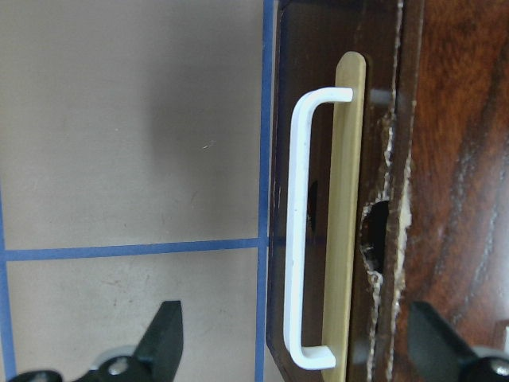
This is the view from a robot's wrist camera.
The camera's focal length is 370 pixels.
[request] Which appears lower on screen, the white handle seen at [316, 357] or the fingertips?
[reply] The white handle seen at [316, 357]
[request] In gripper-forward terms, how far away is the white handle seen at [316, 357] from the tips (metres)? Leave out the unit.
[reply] 0.057
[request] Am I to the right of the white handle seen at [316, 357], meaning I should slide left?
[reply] No
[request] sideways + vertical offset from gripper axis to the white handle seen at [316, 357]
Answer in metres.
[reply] right 0.022 / down 0.078
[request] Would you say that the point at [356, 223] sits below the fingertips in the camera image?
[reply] No
